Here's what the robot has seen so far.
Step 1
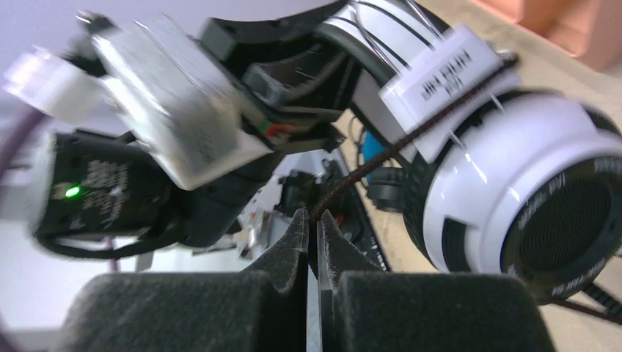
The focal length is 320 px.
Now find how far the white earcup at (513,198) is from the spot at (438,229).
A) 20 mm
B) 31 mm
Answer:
B
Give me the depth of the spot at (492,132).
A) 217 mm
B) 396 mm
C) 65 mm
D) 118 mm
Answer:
D
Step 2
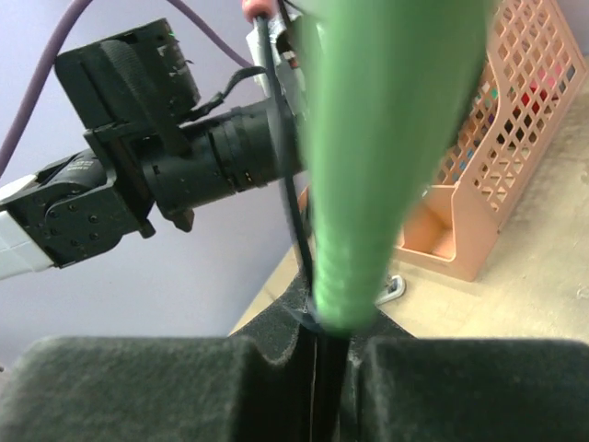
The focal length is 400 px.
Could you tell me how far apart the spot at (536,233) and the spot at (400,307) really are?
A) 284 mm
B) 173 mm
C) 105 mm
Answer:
B
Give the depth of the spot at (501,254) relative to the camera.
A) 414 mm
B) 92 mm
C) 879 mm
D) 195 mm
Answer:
A
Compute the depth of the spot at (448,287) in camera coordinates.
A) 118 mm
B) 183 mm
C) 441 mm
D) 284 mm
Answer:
C
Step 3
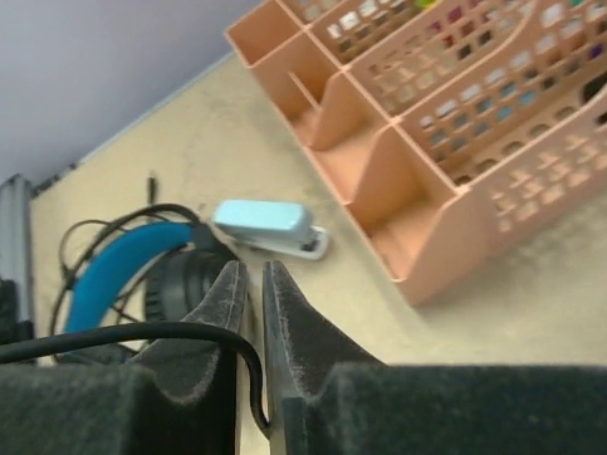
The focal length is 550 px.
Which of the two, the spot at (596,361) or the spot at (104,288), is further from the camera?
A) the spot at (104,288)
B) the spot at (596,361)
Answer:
A
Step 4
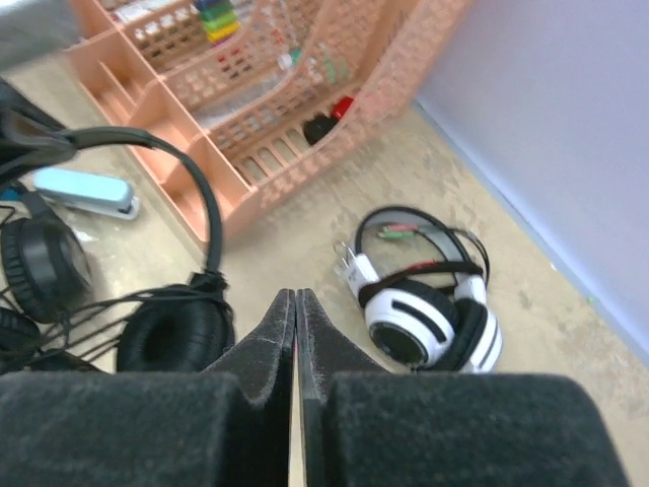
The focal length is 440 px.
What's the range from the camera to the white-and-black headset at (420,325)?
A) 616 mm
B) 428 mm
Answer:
B
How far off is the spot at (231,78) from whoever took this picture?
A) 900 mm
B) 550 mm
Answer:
B
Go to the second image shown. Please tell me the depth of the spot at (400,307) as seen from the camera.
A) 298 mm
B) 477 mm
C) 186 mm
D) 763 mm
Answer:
B
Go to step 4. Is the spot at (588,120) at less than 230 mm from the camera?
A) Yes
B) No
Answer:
B
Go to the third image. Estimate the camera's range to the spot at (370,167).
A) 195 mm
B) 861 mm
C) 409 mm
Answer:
C
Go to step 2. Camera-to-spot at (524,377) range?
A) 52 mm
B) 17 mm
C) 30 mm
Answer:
C
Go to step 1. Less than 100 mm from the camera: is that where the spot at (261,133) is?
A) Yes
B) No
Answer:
B
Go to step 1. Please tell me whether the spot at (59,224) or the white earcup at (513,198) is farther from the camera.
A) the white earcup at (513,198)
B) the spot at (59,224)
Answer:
B
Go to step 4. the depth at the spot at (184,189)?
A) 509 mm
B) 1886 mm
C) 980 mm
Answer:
A
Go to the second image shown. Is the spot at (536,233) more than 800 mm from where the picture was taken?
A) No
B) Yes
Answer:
A
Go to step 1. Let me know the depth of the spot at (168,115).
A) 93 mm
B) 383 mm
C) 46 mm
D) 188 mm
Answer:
A
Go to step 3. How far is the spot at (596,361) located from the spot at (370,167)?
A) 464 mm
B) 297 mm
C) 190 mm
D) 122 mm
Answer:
C
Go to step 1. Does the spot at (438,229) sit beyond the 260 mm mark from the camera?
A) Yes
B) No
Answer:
B
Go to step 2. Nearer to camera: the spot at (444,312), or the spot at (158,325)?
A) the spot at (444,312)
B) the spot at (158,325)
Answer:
A
